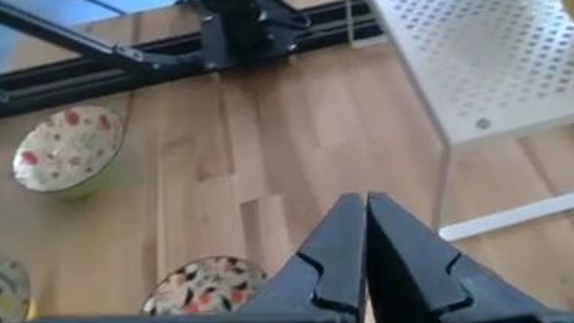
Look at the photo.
Figure out whether point 388,108 or point 58,288 is nearer the camera.
point 58,288
Say the depth of point 92,126. Use cm. Just the number.
57.8
For point 56,123 and point 551,265, whose distance to the camera is larger?
point 56,123
What distance separates point 256,132 from the camera (cm)? Just the number.
58.2
How much is the distance from point 56,123 to point 92,126 (cm)? Just the number.
3.9
What's the camera depth reading for point 403,98 (cm)? Just the number.
58.2
What is the Euclidean distance between point 388,108 and point 256,132 (cm)? Just the number.
16.2
